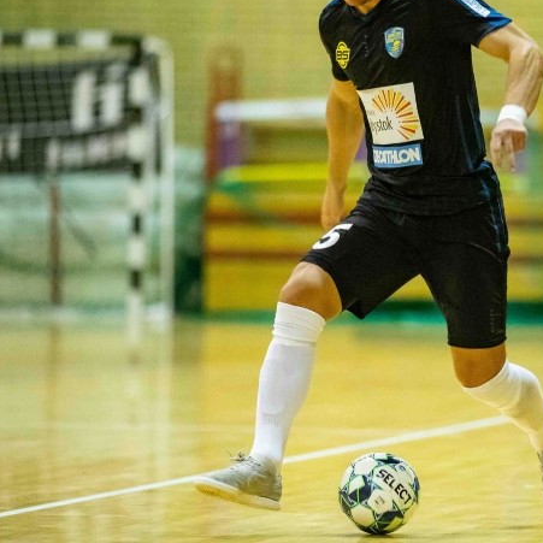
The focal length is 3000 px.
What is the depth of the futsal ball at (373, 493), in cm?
910.2
